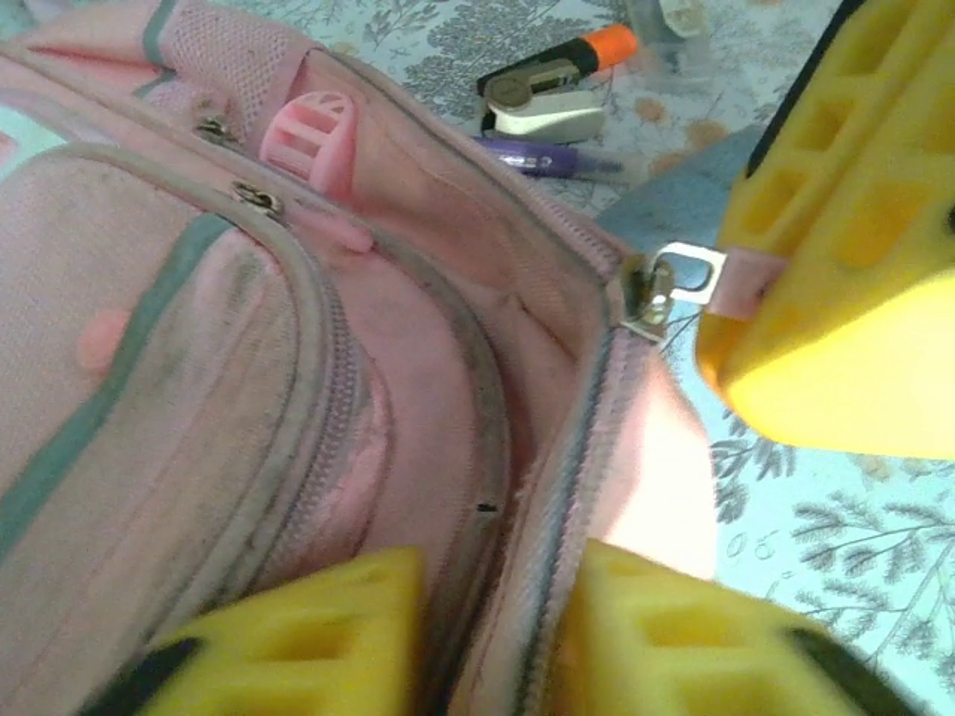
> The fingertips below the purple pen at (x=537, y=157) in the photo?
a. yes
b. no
a
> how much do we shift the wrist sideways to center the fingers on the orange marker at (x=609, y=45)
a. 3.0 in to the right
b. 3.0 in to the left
a
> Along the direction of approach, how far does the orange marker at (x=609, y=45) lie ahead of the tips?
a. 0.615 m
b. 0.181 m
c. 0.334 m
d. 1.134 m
c
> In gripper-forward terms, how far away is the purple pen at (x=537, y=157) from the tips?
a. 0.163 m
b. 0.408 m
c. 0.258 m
c
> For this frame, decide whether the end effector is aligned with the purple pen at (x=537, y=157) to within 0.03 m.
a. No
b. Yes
a
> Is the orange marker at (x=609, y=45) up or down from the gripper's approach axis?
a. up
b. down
a
